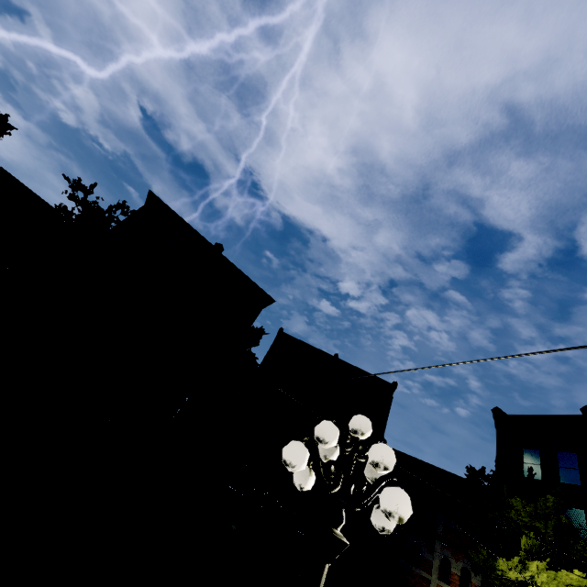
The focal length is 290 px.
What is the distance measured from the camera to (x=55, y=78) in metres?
75.1

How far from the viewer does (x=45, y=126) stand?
246ft

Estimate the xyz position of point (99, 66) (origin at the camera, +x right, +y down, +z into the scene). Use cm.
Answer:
(-5209, -6096, 7881)

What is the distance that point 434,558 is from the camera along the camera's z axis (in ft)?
53.7

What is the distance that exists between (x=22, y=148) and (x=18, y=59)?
68.0 ft

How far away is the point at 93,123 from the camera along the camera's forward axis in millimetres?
79938

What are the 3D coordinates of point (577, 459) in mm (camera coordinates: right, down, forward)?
(16442, 9589, 17000)

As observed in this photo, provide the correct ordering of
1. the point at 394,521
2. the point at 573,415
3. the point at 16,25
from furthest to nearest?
1. the point at 16,25
2. the point at 573,415
3. the point at 394,521

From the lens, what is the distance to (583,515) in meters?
15.5

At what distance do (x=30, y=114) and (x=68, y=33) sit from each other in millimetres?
22896

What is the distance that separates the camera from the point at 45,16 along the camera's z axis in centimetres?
7181

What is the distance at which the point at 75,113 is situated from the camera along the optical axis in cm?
7781

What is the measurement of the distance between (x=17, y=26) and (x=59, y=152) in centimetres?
2797

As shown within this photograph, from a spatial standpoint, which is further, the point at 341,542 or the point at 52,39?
the point at 52,39

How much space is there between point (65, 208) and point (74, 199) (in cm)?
85

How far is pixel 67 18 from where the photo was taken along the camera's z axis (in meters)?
73.8

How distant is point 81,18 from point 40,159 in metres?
37.4

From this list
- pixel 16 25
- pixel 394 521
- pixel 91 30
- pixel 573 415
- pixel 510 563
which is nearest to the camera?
pixel 394 521

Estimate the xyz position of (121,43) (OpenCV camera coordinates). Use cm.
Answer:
(-4677, -6797, 7981)

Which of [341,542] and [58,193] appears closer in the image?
[341,542]

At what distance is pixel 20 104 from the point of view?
72.3 meters

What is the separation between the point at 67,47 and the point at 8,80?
16.5m

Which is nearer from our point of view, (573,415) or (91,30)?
(573,415)
